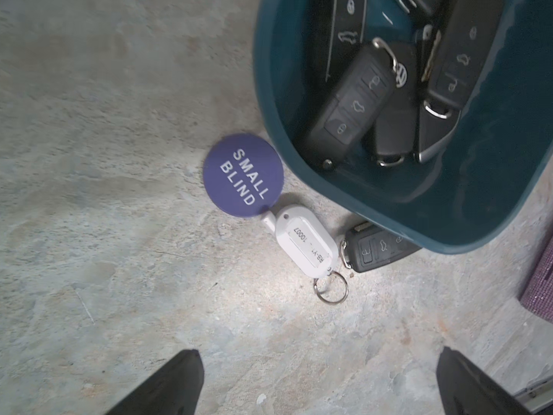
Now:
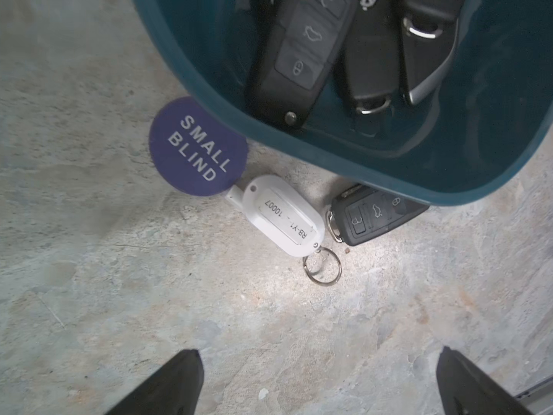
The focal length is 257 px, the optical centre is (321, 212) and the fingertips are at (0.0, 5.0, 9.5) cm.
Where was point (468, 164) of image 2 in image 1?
[456, 219]
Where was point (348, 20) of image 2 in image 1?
[385, 99]
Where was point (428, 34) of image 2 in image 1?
[440, 115]
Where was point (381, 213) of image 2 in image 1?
[386, 247]
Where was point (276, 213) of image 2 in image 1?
[301, 239]
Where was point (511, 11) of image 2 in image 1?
[501, 107]
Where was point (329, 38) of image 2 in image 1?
[369, 110]
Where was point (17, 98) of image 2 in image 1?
[97, 116]
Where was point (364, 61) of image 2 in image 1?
[389, 127]
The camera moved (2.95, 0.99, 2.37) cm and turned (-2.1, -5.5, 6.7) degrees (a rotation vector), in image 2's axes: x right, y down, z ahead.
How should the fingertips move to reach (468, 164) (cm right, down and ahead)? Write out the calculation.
In image 1: (456, 219)
Lens distortion: small
Corrected for the turn = (456, 219) rotated by (2.1, 5.5, -6.7) degrees = (489, 191)
Shift in y = 191 - 164 = 27 px
Pixels from centre = 191 - 212 = -21 px
Depth = (focal length * move down - pixels from centre * move ahead) / shift = (257 * 0.99 - (-21) * 2.37) / 27 = (254.43 - (-49.77)) / 27 = 304.2 / 27 = 11.3 cm
Right of the camera = (x - centre x) * depth / focal length = (468 - 321) * 11.3 / 257 = 6.5 cm
Down from the camera = (y - centre y) * depth / focal length = (164 - 212) * 11.3 / 257 = -2.1 cm
From the fingertips = (right, down, depth) - fingertips = (6.5, -2.1, 11.3) - (0.0, 5.0, 9.5) = (6.5, -7.1, 1.8) cm
Between the fingers? no
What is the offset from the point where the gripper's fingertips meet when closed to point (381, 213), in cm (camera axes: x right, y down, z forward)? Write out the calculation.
In image 1: (386, 247)
Lens distortion: small
Corrected for the turn = (386, 247) rotated by (2.1, 5.5, -6.7) degrees = (416, 229)
Shift in x = 416 - 381 = 35 px
Pixels from centre = 416 - 321 = 95 px
Depth = (focal length * move right - pixels from centre * move ahead) / shift = (257 * 2.95 - 95 * 2.37) / 35 = (758.15 - 225.15) / 35 = 533 / 35 = 15.2 cm
Right of the camera = (x - centre x) * depth / focal length = (381 - 321) * 15.2 / 257 = 3.5 cm
Down from the camera = (y - centre y) * depth / focal length = (213 - 212) * 15.2 / 257 = 0.1 cm
From the fingertips = (right, down, depth) - fingertips = (3.5, 0.1, 15.2) - (0.0, 5.0, 9.5) = (3.5, -4.9, 5.7) cm
Between the fingers? no
